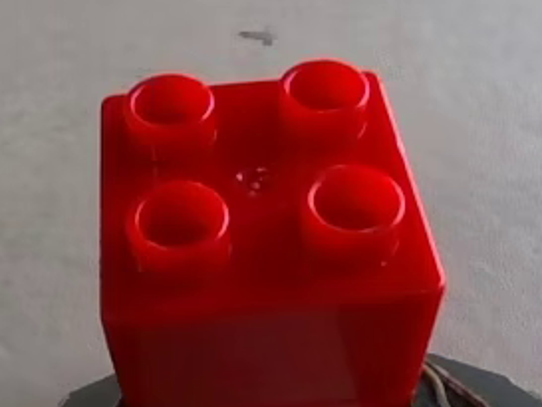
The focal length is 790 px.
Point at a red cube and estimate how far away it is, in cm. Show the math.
Pixel: (274, 274)
Opposite edges: (101, 288), (437, 257)
Size in the image = √((437 - 101)² + (288 - 257)²) = 337 px
Physical size ≈ 3.2 cm
Depth = focal length · physical size / size in the image = 790 · 3.2 / 337 = 7.5 cm
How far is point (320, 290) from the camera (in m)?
0.073
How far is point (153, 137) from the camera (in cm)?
8.1
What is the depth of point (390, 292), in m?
0.072
